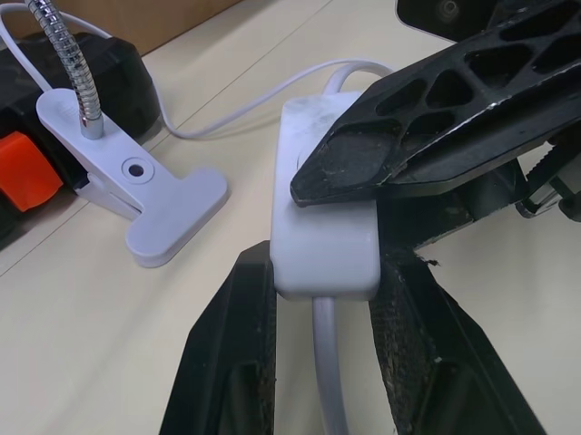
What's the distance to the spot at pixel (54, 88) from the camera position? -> Approximately 21 centimeters.
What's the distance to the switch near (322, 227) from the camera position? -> Approximately 8 centimeters.
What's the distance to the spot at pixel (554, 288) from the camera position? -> Approximately 17 centimeters.
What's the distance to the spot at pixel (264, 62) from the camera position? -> Approximately 36 centimeters.
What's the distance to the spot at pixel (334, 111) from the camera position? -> Approximately 10 centimeters.
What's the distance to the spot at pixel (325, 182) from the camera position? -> Approximately 8 centimeters.
